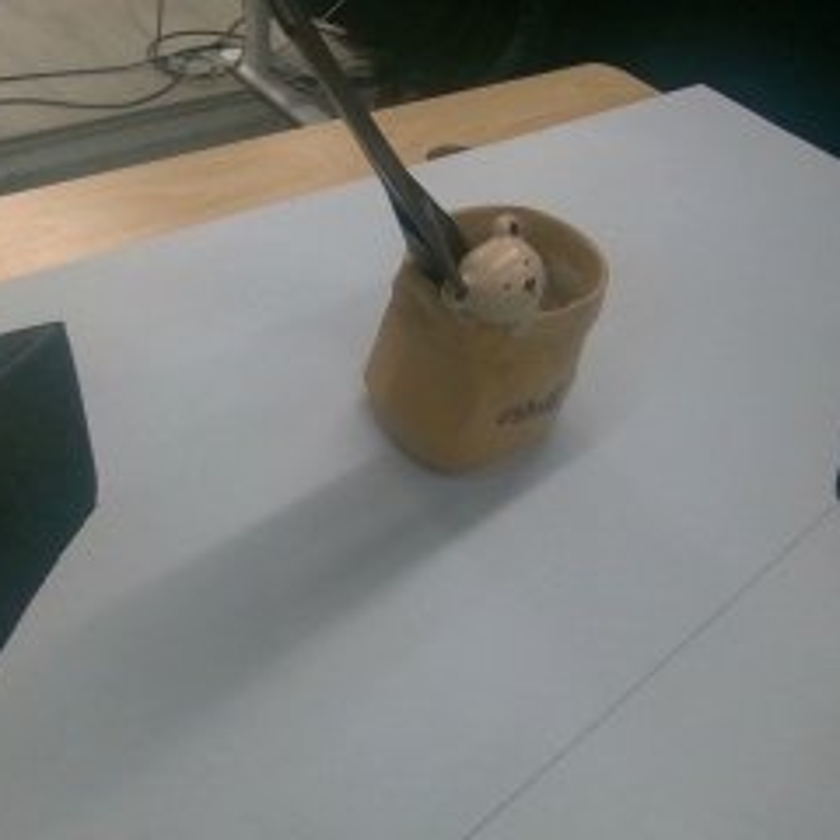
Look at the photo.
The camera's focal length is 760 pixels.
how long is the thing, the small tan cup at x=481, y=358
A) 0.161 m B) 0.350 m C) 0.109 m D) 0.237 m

C)

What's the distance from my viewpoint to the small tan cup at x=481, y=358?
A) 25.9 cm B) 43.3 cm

A)

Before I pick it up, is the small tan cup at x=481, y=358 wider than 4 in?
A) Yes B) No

B)

